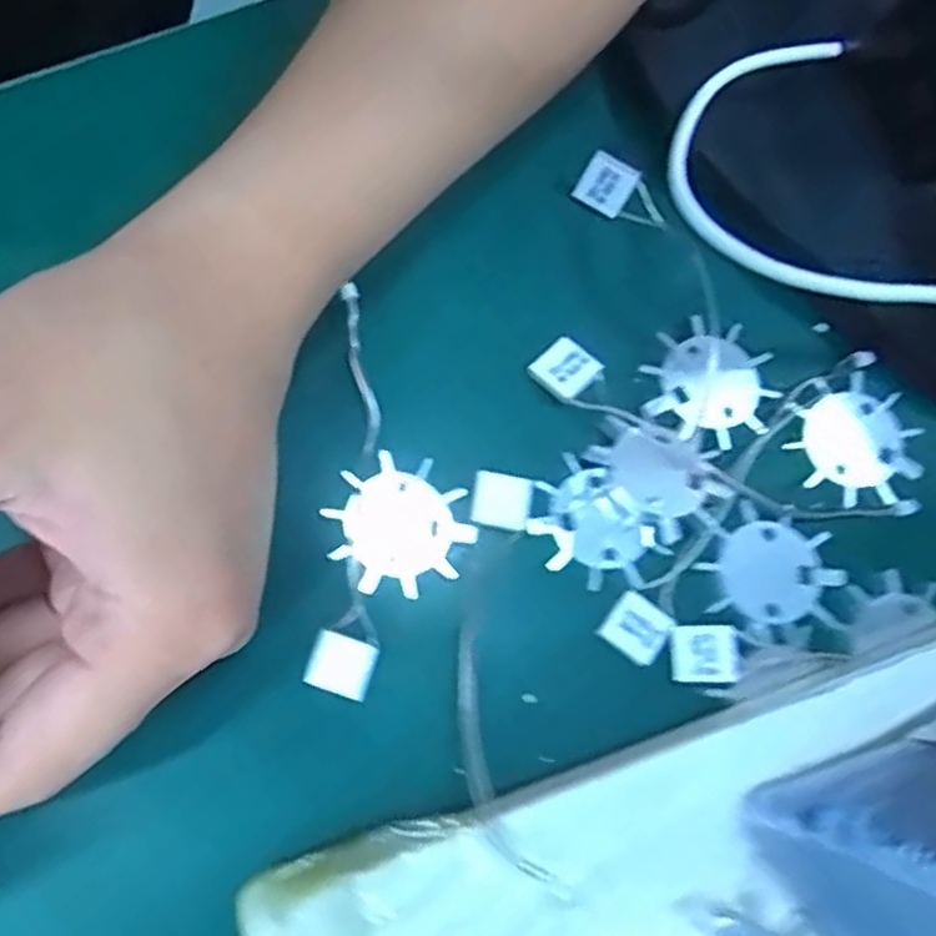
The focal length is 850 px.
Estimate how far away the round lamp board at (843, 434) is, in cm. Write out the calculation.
Edges: (853, 372), (853, 508)
True span ≈ 4.1 cm
Apparent span = 508 − 372 = 136 px
Distance from the camera = focal length × true span ÷ apparent span = 850 × 4.1 ÷ 136 = 25.6 cm
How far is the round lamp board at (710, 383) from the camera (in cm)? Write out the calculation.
Edges: (656, 397), (781, 397)
True span ≈ 3.8 cm
Apparent span = 781 − 656 = 125 px
Distance from the camera = focal length × true span ÷ apparent span = 850 × 3.8 ÷ 125 = 25.8 cm
